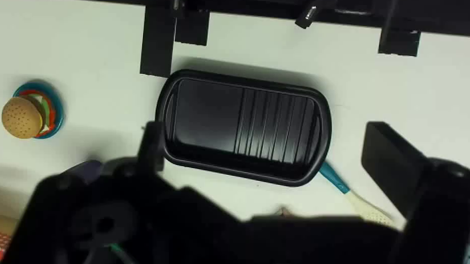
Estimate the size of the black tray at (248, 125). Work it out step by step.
True span ≈ 26.0 cm
Opposite edges: (156, 114), (329, 141)
Span in the image = √((329 - 156)² + (141 - 114)²) = 175 px
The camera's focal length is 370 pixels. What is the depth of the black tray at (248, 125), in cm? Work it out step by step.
Depth = focal length × true span / span in the image = 370 × 26.0 / 175 = 55.0 cm
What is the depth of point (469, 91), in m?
0.509
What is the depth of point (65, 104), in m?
0.639
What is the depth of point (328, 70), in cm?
54.0
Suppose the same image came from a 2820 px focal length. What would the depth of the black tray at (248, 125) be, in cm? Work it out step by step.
Depth = focal length × true span / span in the image = 2820 × 26.0 / 175 = 419.0 cm
